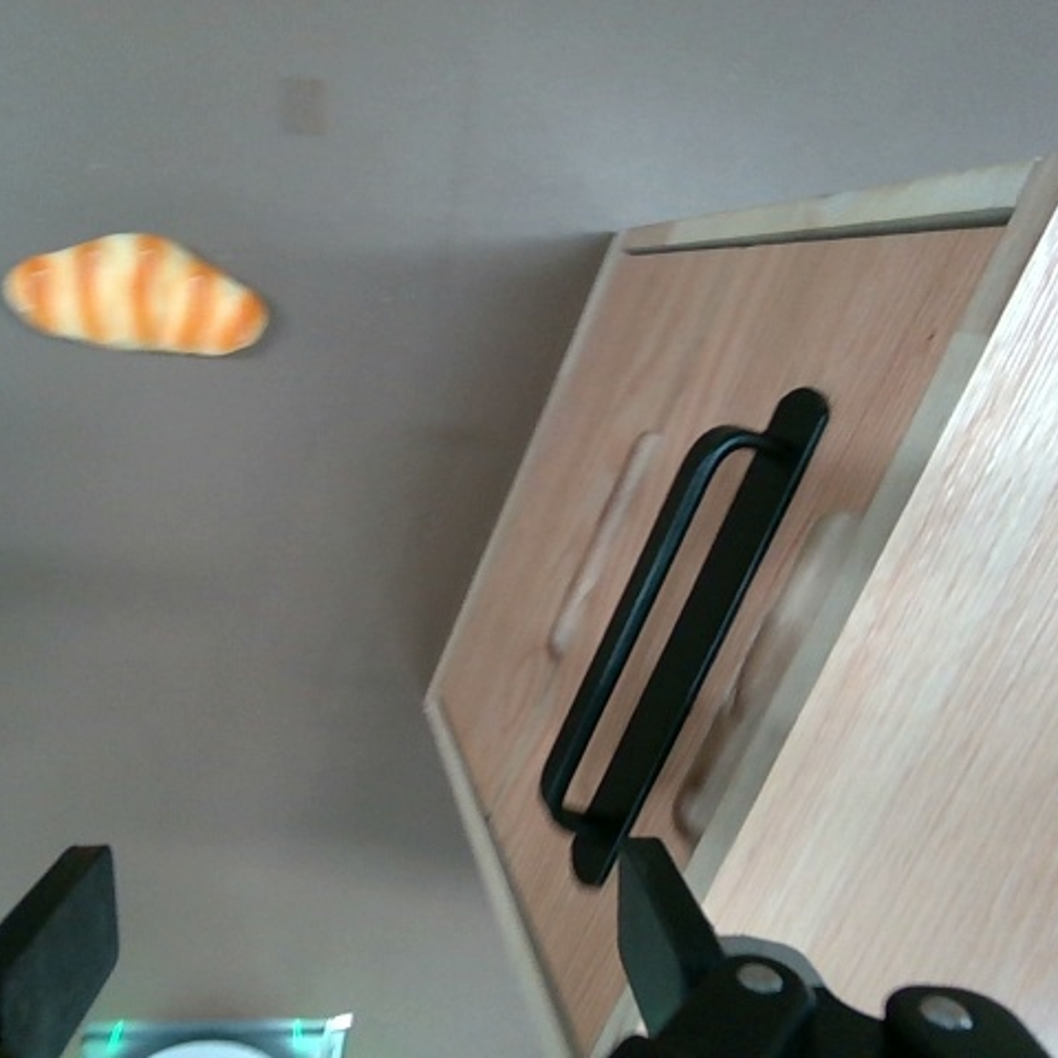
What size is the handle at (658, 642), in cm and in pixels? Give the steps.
Actual size: about 16.5 cm
Edge pixels: (570, 829), (759, 433)
Size in pixels = sqrt((759 - 570)^2 + (829 - 433)^2) = 439 px
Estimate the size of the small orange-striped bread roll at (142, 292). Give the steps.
Actual size: about 13.4 cm
Edge pixels: (5, 283), (260, 300)
Size in pixels = sqrt((260 - 5)^2 + (300 - 283)^2) = 256 px
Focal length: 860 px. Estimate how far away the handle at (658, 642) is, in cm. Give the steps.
Distance = focal length * actual size / size in pixels = 860 * 16.5 / 439 = 32.3 cm
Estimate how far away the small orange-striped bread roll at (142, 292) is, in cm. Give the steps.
Distance = focal length * actual size / size in pixels = 860 * 13.4 / 256 = 45.0 cm
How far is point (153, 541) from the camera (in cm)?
53.2
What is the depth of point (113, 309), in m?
0.46
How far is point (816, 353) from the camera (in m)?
0.30
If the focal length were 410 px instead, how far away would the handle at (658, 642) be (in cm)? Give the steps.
Distance = focal length * actual size / size in pixels = 410 * 16.5 / 439 = 15.4 cm
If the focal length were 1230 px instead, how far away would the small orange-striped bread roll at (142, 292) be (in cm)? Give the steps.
Distance = focal length * actual size / size in pixels = 1230 * 13.4 / 256 = 64.4 cm
